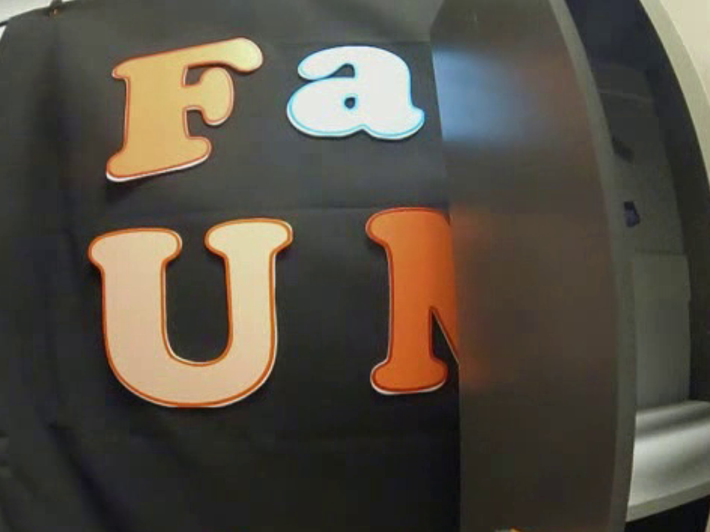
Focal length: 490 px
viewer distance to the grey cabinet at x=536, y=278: 0.38 m
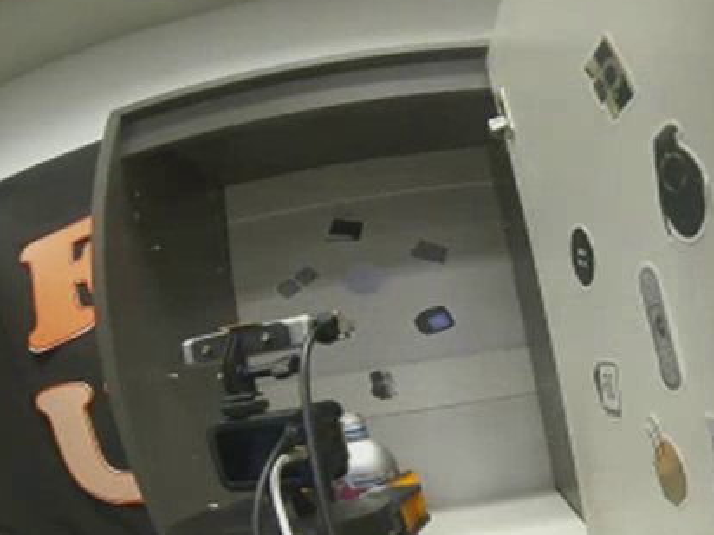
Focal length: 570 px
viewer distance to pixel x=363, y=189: 0.88 m
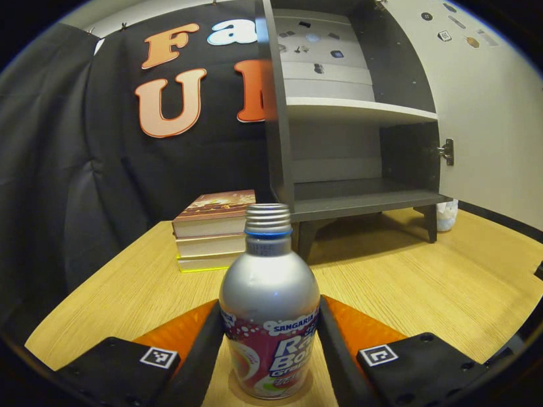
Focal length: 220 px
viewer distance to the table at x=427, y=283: 0.28 m
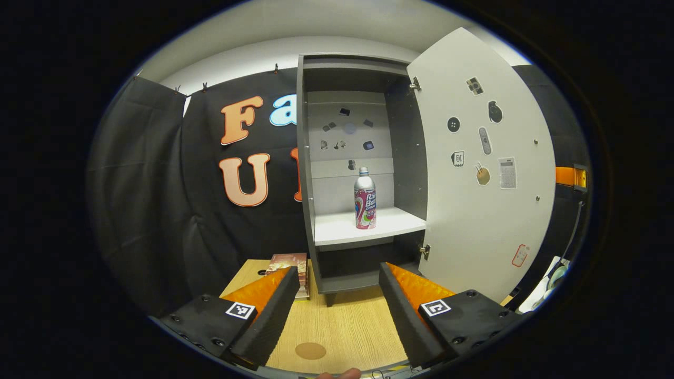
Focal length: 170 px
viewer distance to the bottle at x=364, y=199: 0.14 m
